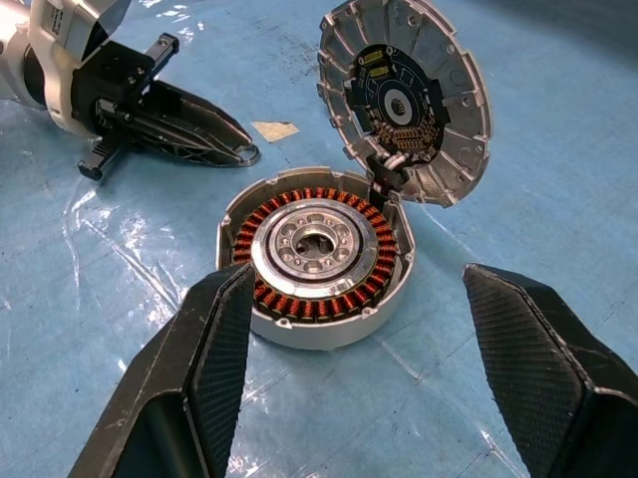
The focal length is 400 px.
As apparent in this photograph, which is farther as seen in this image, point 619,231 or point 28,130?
point 28,130

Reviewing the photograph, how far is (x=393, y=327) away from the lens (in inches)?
7.55

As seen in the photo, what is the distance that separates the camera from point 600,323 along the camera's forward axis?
192 millimetres

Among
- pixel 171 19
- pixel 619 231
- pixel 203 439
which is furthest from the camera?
pixel 171 19

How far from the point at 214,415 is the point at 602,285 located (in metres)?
0.217

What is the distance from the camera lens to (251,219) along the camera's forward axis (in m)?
0.202

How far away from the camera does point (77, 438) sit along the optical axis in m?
0.163

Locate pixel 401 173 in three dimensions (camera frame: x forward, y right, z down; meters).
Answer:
(0.186, 0.041, -0.032)

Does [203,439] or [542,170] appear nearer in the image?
[203,439]

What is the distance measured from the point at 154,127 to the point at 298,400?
188 mm

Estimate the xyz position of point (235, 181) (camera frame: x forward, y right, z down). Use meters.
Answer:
(0.255, -0.051, -0.039)

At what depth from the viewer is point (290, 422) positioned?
0.166 m

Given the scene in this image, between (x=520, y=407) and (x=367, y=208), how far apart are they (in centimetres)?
13.7

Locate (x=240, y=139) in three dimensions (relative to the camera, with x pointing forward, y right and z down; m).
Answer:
(0.265, -0.050, -0.069)

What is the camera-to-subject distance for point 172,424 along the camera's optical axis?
60 millimetres

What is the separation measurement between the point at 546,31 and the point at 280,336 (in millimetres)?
394

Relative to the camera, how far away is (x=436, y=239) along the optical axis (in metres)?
0.224

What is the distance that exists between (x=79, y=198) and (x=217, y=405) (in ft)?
0.749

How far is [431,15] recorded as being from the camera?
0.429 feet

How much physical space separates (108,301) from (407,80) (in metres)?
0.179

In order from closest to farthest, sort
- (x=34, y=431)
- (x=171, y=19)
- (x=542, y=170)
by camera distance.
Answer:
(x=34, y=431) < (x=542, y=170) < (x=171, y=19)

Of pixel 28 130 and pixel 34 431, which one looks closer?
pixel 34 431

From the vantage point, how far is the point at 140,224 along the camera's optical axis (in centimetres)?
23.4
